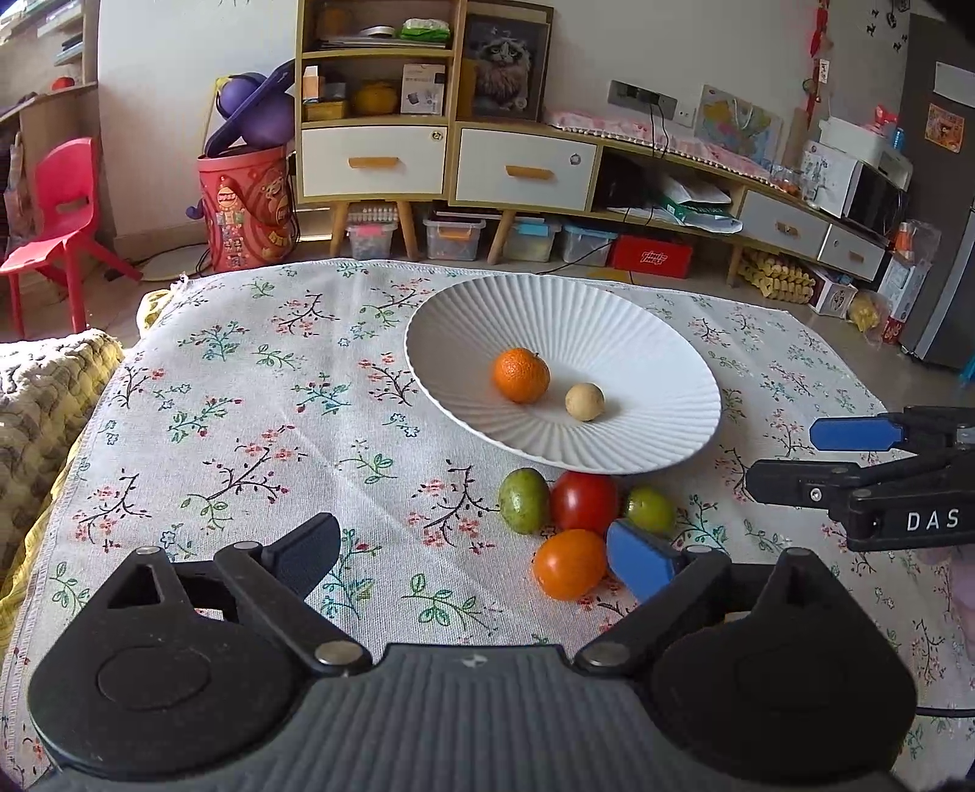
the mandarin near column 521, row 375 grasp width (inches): 1.4
